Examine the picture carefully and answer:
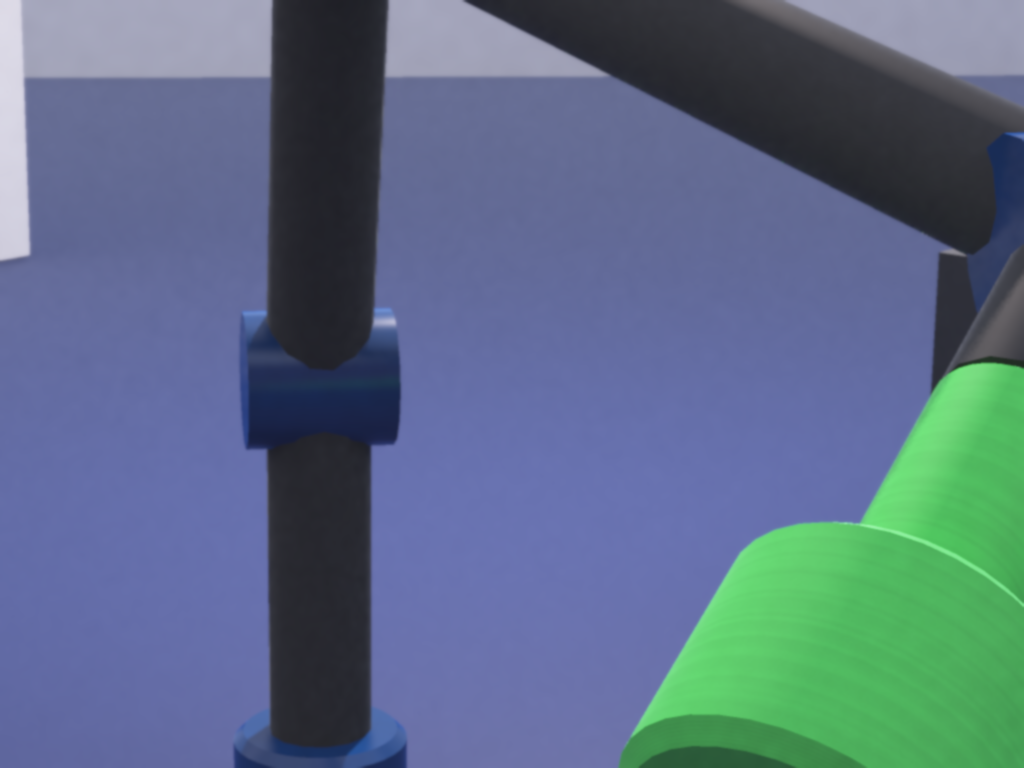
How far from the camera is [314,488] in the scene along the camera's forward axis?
0.897 metres

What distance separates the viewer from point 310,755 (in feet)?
2.999

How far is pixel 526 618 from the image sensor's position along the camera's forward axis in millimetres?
1182

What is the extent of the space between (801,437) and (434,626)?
1.477 ft

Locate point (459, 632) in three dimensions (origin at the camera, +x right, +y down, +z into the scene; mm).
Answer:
(-26, 125, 1160)

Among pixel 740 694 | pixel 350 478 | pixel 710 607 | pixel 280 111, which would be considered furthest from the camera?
pixel 350 478

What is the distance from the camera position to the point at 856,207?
2.497m

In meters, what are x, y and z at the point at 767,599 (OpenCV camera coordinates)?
(0.052, 0.044, 0.469)

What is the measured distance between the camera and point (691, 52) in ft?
2.153

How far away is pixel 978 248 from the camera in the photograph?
23.52 inches

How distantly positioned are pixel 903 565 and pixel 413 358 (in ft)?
4.271

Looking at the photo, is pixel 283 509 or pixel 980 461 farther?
pixel 283 509

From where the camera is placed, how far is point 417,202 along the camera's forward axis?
2488mm

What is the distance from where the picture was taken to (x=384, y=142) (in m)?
2.958

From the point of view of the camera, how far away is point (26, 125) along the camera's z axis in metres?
3.074

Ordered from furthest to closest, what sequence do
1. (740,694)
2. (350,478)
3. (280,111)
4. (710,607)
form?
(350,478) → (280,111) → (710,607) → (740,694)

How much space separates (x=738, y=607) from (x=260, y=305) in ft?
4.908

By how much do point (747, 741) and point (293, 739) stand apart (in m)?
0.504

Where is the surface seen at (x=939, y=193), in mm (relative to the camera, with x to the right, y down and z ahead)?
(111, -49, 599)

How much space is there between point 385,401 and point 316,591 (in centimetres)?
8.2

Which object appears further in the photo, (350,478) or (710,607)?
(350,478)

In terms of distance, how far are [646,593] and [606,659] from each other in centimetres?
10.4
